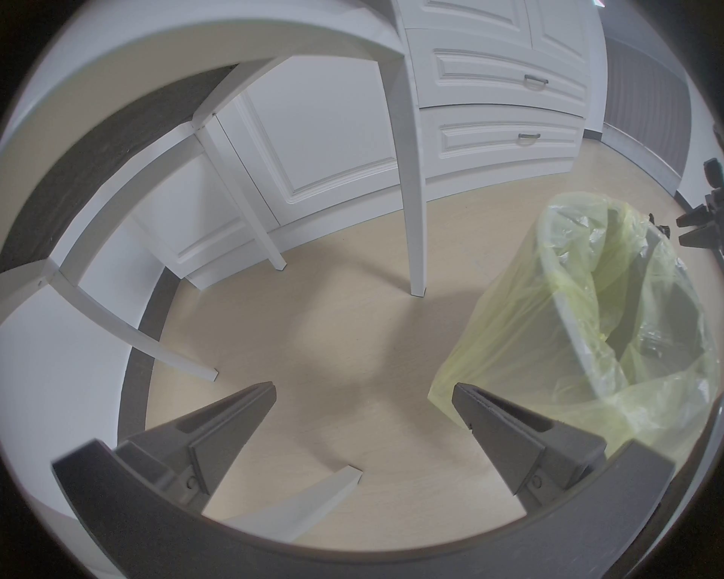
Can you tell how far the spot at pixel 287,127 is from the camera?
Its depth is about 0.311 m.
Can you tell how far the spot at pixel 485,146 is from the camera?
Its depth is about 0.417 m.
Can you tell how far the spot at pixel 343,326 is from the camera?
Its depth is about 0.368 m.
Can you tell how far the spot at pixel 197,336 is from the camera?
Its depth is about 0.449 m.
